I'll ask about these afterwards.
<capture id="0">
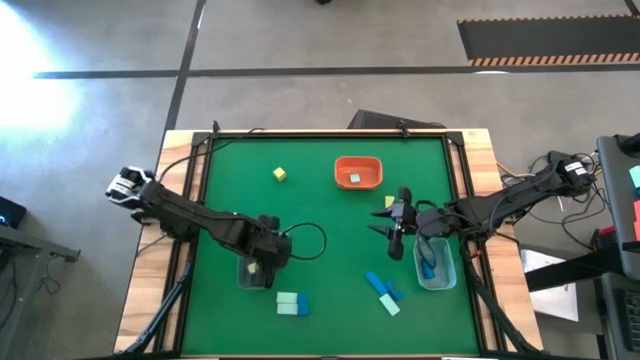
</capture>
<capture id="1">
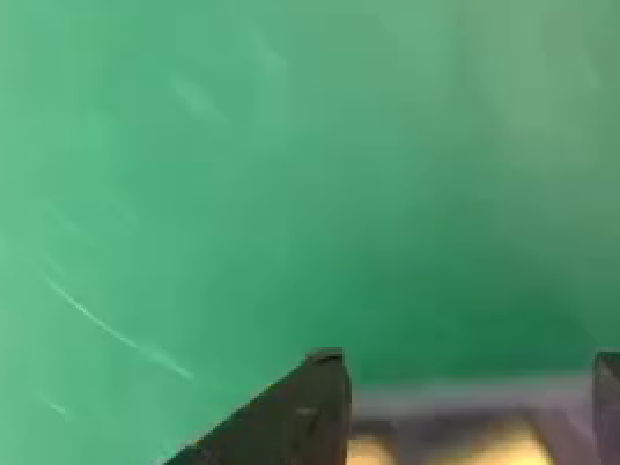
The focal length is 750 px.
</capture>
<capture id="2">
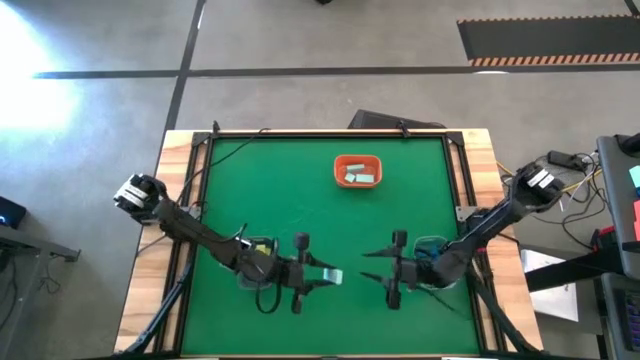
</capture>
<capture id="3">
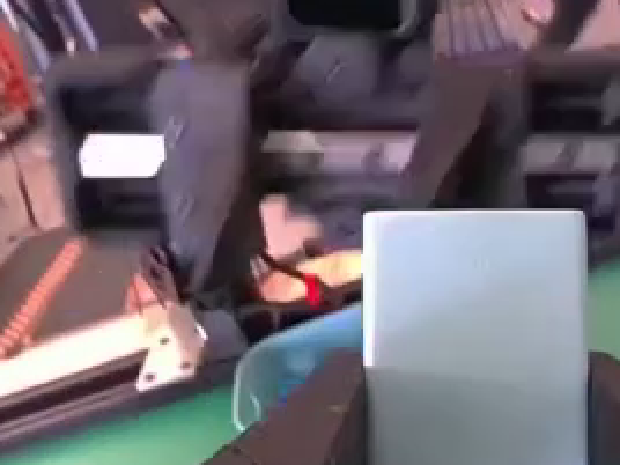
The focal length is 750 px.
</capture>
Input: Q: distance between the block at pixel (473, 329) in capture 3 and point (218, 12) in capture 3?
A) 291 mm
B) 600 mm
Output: A
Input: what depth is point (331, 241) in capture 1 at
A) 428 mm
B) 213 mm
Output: B
